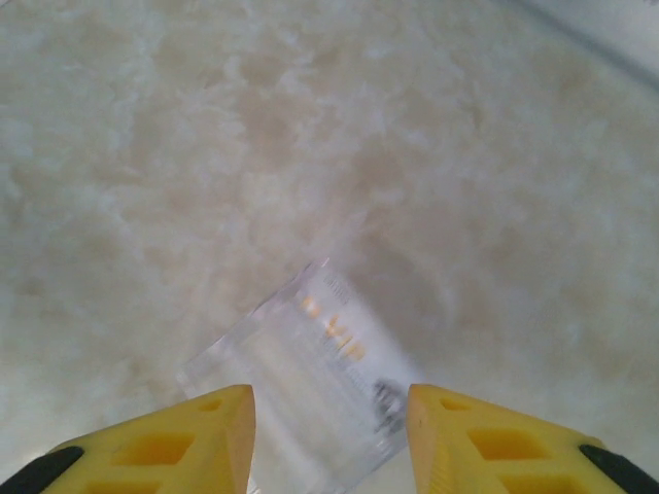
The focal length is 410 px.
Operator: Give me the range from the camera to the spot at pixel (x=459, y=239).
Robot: 0.294 m
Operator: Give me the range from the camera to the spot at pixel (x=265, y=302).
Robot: 0.271 m
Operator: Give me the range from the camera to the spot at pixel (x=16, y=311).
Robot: 0.272 m
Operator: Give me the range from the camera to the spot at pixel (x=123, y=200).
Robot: 0.300 m
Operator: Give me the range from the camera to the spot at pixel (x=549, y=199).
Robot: 0.305 m
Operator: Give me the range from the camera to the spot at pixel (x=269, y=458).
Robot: 0.246 m
